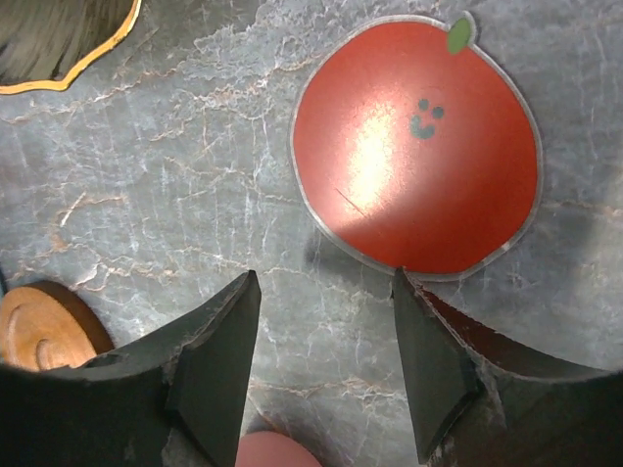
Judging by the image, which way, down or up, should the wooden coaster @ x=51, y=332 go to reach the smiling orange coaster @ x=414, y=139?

up

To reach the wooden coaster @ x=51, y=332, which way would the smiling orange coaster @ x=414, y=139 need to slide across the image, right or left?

left

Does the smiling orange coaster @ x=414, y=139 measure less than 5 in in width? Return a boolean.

True

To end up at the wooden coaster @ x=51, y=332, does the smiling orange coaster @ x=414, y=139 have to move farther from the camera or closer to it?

farther

